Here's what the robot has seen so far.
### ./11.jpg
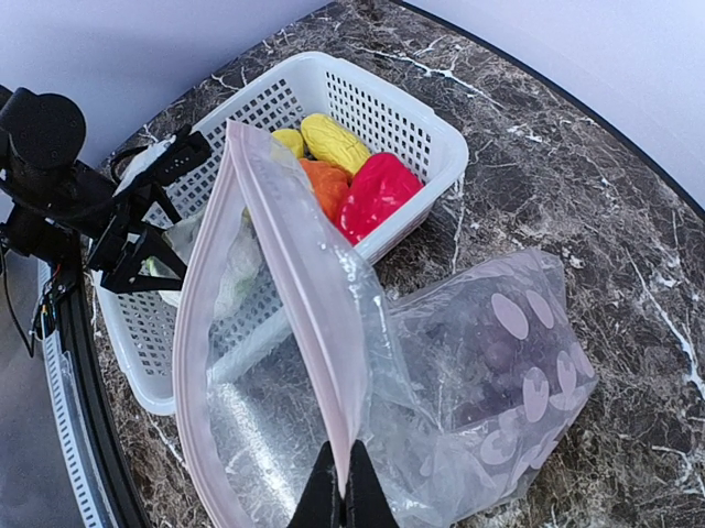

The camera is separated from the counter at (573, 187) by 13.6 in.
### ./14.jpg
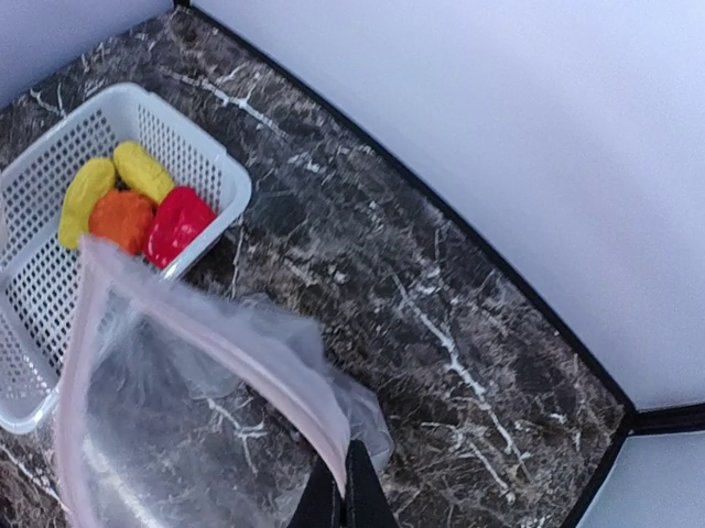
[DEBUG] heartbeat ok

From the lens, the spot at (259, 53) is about 22.5 in away.
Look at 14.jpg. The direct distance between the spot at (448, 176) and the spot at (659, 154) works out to 10.9 in.
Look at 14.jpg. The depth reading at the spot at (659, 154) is 10.1 in.
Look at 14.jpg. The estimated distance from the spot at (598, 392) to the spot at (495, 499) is 8.8 in.
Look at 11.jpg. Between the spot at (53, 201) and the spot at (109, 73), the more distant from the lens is the spot at (109, 73).
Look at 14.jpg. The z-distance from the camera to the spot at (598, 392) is 17.2 in.
